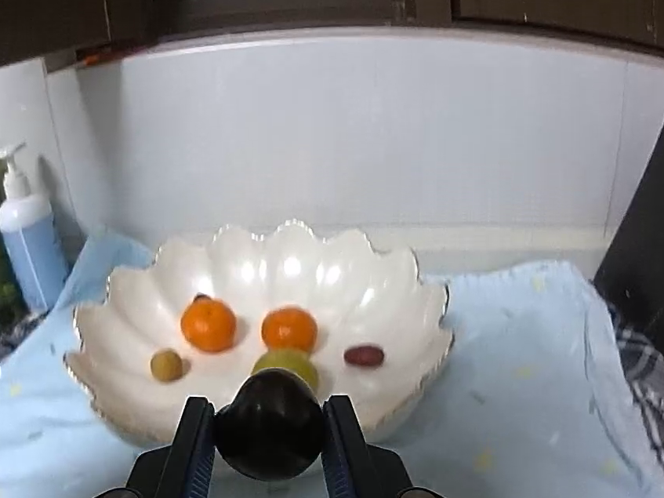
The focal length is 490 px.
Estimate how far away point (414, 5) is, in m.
0.430
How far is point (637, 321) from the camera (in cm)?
35.8
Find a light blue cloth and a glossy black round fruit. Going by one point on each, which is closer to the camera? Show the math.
Light blue cloth: at (527, 431), depth ≈ 30.1 cm
Glossy black round fruit: at (270, 431), depth ≈ 11.1 cm
Comparison: 11.1 < 30.1
Answer: glossy black round fruit
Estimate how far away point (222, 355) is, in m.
0.405
